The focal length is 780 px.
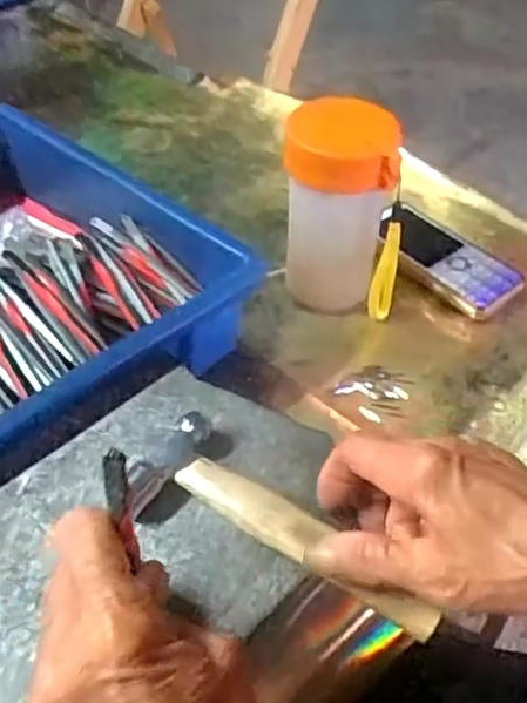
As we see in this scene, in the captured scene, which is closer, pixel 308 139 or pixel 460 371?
pixel 308 139

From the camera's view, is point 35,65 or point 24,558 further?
point 35,65

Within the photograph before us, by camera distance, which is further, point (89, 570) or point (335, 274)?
point (335, 274)

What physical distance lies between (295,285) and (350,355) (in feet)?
0.202

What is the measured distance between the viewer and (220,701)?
9.14 inches

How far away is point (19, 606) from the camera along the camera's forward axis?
326 mm

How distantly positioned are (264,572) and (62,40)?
2.268 feet

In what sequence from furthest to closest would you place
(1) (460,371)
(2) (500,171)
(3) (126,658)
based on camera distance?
(2) (500,171) > (1) (460,371) > (3) (126,658)

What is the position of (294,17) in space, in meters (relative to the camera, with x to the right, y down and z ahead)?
(0.045, -0.495, 1.139)

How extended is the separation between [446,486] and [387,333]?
0.832ft

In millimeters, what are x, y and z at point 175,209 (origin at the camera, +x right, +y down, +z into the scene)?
(-56, -91, 498)

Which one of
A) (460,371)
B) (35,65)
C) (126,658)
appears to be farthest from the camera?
(35,65)

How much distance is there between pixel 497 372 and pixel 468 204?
0.185 m

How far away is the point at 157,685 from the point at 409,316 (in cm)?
37.4

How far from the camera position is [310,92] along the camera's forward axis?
185.7cm

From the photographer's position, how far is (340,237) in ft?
1.691

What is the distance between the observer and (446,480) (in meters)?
0.292

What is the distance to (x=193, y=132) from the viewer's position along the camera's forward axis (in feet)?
2.297

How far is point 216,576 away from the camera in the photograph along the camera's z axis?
335 millimetres

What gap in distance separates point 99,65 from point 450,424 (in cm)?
54.6

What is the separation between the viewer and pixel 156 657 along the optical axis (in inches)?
8.82

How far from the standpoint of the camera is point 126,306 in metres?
0.470

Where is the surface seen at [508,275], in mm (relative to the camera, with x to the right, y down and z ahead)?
(178, -55, 559)
